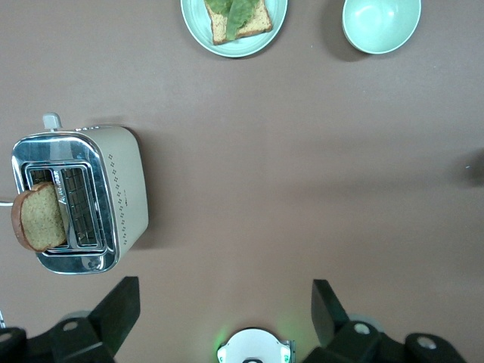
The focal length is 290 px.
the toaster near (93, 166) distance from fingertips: 0.390 m
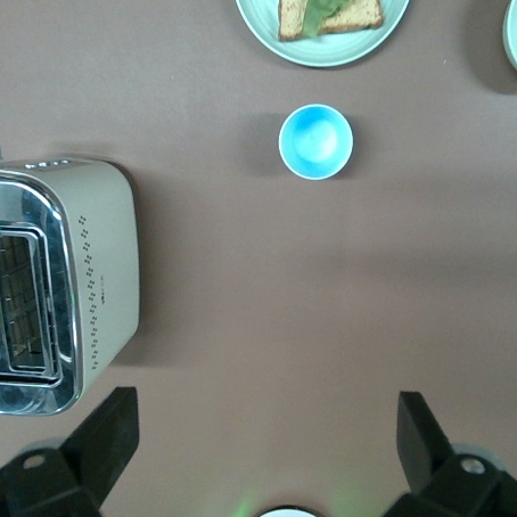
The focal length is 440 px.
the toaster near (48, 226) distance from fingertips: 0.323 m
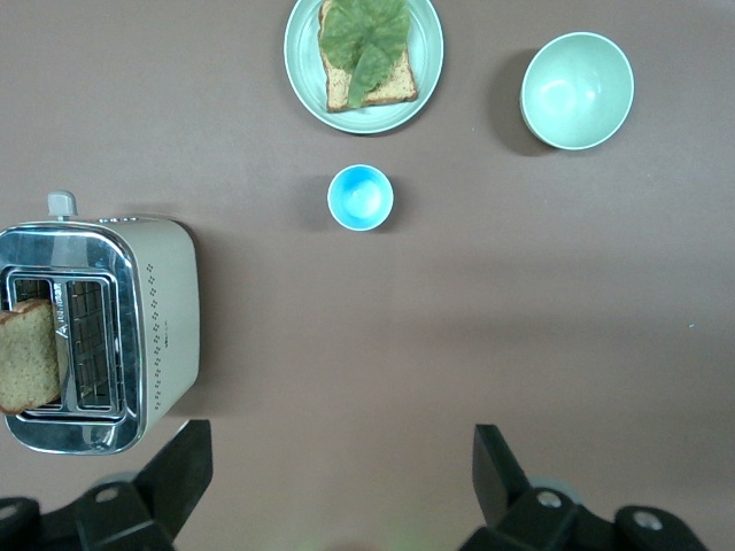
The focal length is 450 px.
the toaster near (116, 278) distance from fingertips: 0.375 m
